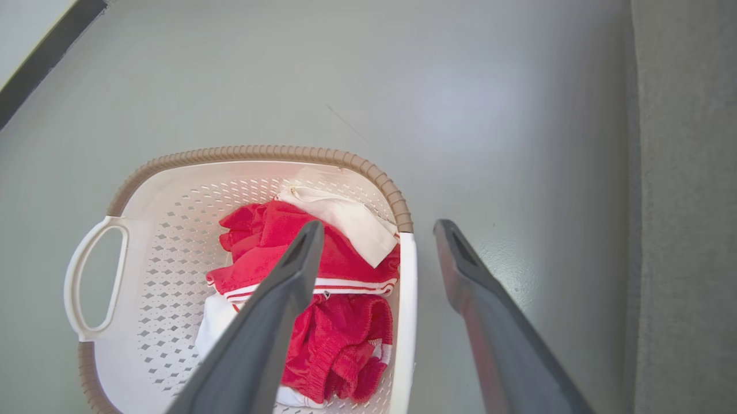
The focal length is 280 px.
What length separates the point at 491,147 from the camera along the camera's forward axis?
0.31 m

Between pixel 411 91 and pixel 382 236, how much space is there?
0.19 metres

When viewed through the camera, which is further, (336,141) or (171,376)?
(336,141)

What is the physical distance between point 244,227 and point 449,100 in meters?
0.28

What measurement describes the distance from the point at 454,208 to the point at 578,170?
13.1cm

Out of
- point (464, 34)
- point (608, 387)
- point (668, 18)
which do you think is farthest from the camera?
point (464, 34)

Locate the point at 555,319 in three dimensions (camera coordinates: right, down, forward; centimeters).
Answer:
(17.6, 10.8, 26.2)

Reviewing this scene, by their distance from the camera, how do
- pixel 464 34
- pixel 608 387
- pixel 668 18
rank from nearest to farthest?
pixel 668 18 < pixel 608 387 < pixel 464 34

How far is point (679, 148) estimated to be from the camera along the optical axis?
0.518 ft

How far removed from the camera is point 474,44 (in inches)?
13.15

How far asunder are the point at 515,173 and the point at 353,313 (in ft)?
0.73

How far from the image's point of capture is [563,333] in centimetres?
25.9

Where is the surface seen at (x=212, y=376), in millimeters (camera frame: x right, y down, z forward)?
(-31, 34, 54)

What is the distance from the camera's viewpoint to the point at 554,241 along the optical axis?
0.28 metres

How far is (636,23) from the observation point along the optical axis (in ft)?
0.65

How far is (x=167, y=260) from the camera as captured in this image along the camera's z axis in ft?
0.97

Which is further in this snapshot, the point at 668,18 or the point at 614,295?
the point at 614,295

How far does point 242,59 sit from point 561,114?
0.45 meters

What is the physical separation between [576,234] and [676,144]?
0.13m

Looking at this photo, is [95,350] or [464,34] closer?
[95,350]

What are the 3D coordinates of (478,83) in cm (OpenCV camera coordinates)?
(12.7, -14.3, 32.6)

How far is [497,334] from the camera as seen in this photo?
0.07 meters

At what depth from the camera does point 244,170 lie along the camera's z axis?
0.27 metres
